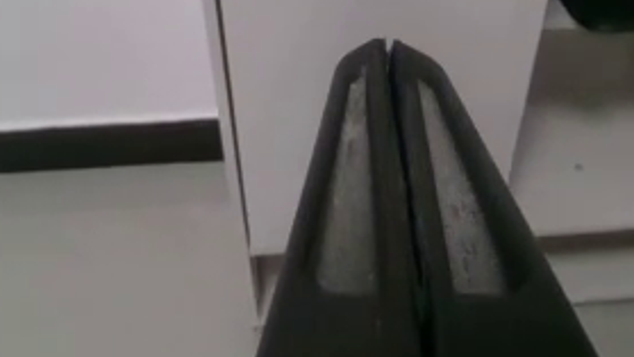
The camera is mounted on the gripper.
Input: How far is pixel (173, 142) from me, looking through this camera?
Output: ~991mm.
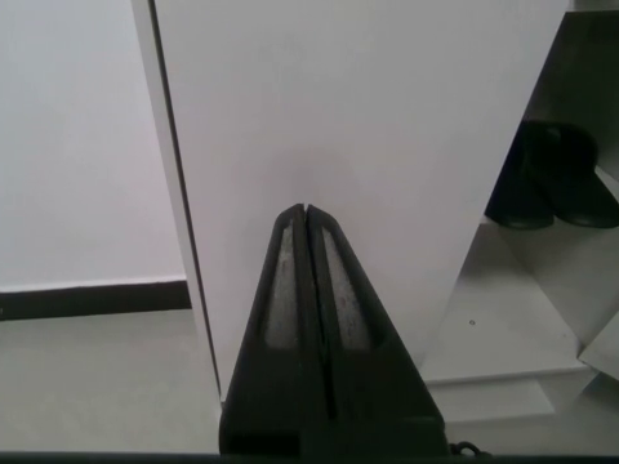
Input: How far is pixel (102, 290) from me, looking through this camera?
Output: ~717mm.
